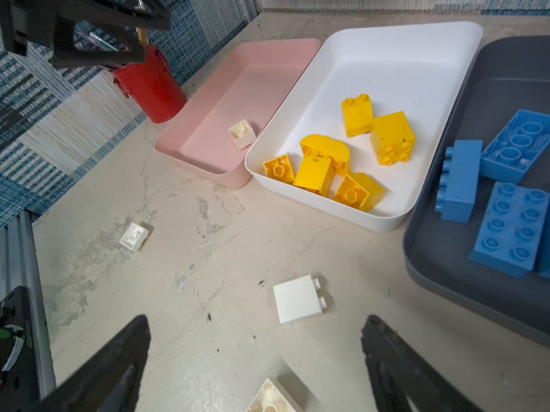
**Question:** Sweeping right in the camera image, does the gripper travel away from or toward the yellow lego @ 392,136?
**Answer:** Toward

**Question:** Because of the dark grey tray @ 535,73, which side of the frame is the safe lane, left or right?
**Answer:** Left

**Question:** Which direction, left or right, in the camera's frame, would you tell someone to slide the yellow lego @ 392,136 so it sits level with the gripper side to side?
**Answer:** Left

